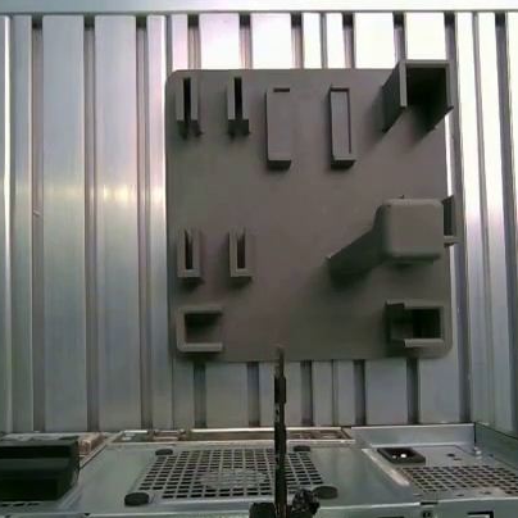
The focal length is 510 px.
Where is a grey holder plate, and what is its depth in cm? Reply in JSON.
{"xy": [287, 159], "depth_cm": 36.5}
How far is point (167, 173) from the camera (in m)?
0.374
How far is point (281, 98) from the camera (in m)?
0.368
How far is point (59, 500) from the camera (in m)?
0.219
